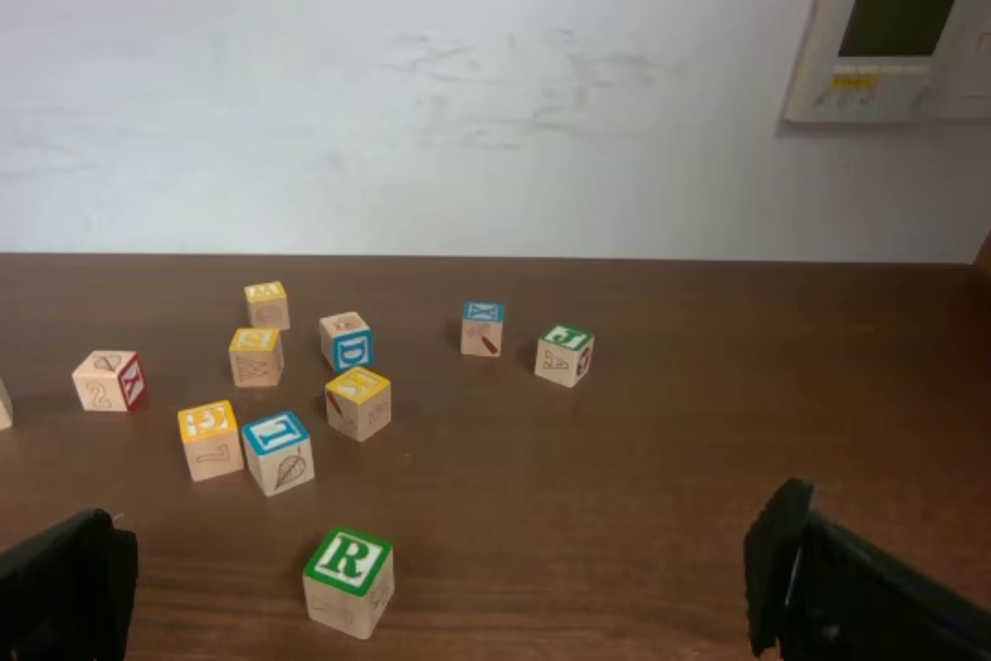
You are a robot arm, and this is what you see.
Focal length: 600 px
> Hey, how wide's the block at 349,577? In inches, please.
1.5 in
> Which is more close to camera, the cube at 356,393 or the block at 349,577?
The block
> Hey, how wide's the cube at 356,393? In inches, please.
1.5 in
